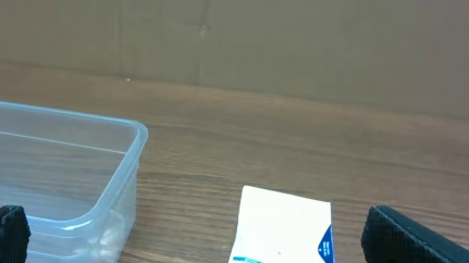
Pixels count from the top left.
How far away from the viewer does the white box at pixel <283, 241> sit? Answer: approx. 28.1 centimeters
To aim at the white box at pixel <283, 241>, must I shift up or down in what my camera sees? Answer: down
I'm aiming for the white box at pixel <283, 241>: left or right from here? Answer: right
